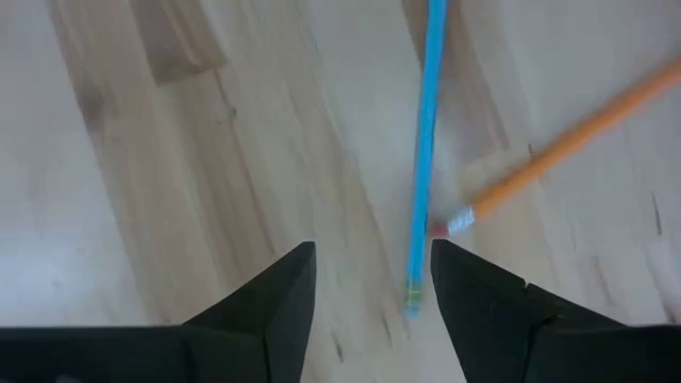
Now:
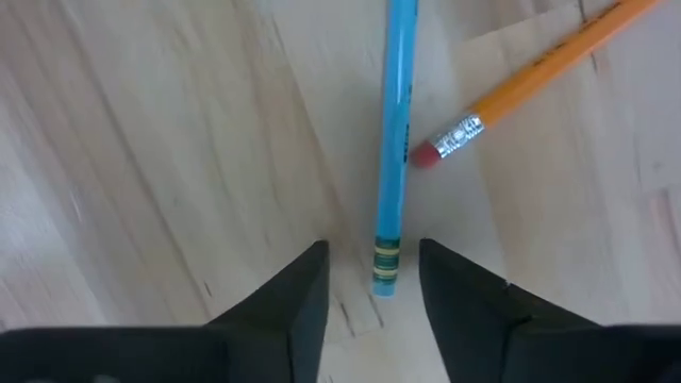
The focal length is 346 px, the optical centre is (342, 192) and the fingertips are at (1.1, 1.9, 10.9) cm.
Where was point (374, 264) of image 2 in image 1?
[406, 299]
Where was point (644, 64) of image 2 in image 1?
[569, 183]
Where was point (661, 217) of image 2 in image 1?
[594, 275]
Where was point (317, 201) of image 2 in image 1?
[374, 259]
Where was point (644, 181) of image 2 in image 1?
[580, 251]
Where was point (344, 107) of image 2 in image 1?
[390, 201]
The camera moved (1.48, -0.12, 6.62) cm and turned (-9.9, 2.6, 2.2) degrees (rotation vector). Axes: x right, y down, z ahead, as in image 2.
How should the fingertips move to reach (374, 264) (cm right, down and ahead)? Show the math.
In image 1: (406, 299)
Lens distortion: small
Without the rotation = (406, 299) rotated by (9.9, -2.6, -2.2) degrees = (391, 234)
Disparity in y = 234 − 264 = -30 px
Pixels from centre = 234 − 192 = 42 px
Depth = (focal length × move down − pixels from centre × move ahead) / disparity = (346 × (-0.12) − 42 × 6.62) / (-30) = (-41.52 − 278.04) / (-30) = -319.56 / (-30) = 10.7 cm
Right of the camera = (x − centre x) × depth / focal length = (374 − 342) × 10.7 / 346 = 1.0 cm
Down from the camera = (y − centre y) × depth / focal length = (264 − 192) × 10.7 / 346 = 2.2 cm
From the fingertips = (right, down, depth) − fingertips = (1.0, 2.2, 10.7) − (1.1, 1.9, 10.9) = (-0.1, 0.3, -0.2) cm
Between the fingers? yes
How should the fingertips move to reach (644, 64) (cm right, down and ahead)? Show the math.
In image 1: (569, 183)
Lens distortion: small
Without the rotation = (569, 183) rotated by (9.9, -2.6, -2.2) degrees = (550, 115)
Disparity in x = 550 − 644 = -94 px
Pixels from centre = 550 − 342 = 208 px
Depth = (focal length × move right − pixels from centre × move ahead) / disparity = (346 × 1.48 − 208 × 6.62) / (-94) = (512.08 − 1376.96) / (-94) = -864.88 / (-94) = 9.2 cm
Right of the camera ≈ 8.2 cm
Down from the camera ≈ -3.5 cm
From the fingertips = (right, down, depth) − fingertips = (8.2, -3.5, 9.2) − (1.1, 1.9, 10.9) = (7.1, -5.4, -1.7) cm
Between the fingers? no
